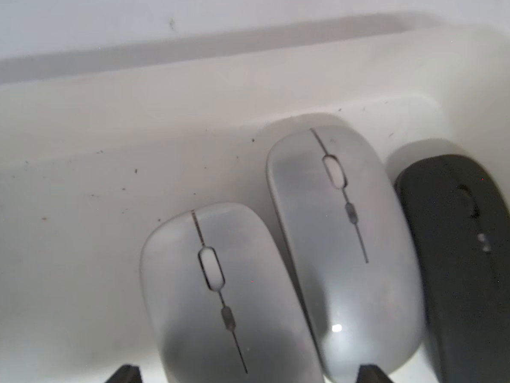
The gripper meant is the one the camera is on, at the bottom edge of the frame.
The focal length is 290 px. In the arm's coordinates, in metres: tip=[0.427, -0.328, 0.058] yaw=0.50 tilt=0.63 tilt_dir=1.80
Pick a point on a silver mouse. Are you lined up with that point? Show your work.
Silver mouse: pixel (227, 320)
Spot straight below the gripper: (248, 367)
Gap right in the image ≈ -0.007 m
Gap up in the image ≈ 0.015 m
Image right, in the arm's axes = (cos(yaw), sin(yaw)) = (cos(0.50), sin(0.50)) = (0.878, 0.479)
Image up, in the arm's axes = (-sin(yaw), cos(yaw)) = (-0.479, 0.878)
Move = gap right × image right + gap up × image up = -0.007 × (0.878, 0.479) + 0.015 × (-0.479, 0.878) = (-0.013, 0.010) m
Target = tip + move = (0.427, -0.328) + (-0.013, 0.010) = (0.414, -0.318) m
Length of the move = √((-0.013)² + 0.010²) = 0.016 m
Lined up (within 0.02 m)? 0.016 < 0.02, so yes
